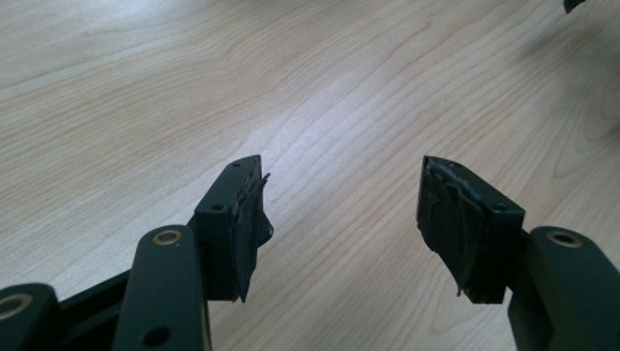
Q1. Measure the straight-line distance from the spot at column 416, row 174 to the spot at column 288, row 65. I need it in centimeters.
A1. 9.5

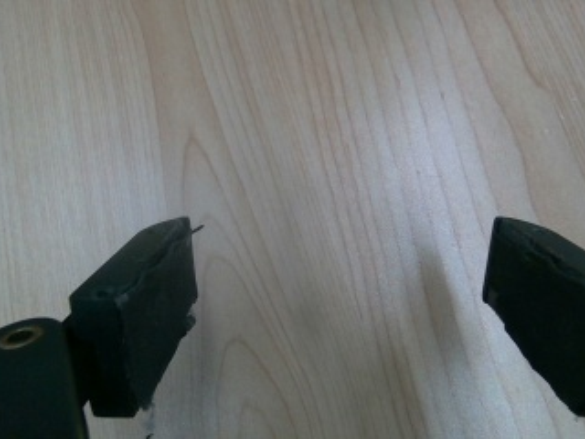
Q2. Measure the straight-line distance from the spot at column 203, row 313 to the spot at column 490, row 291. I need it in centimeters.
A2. 9.2

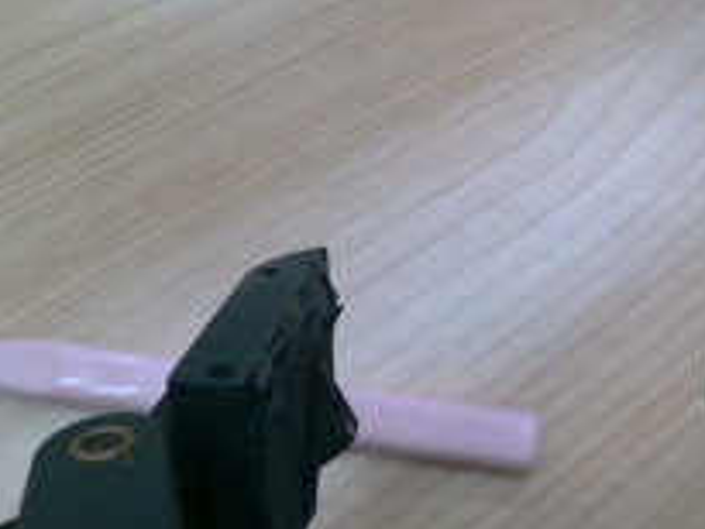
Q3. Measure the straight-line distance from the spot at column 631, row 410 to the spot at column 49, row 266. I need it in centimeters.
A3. 13.5

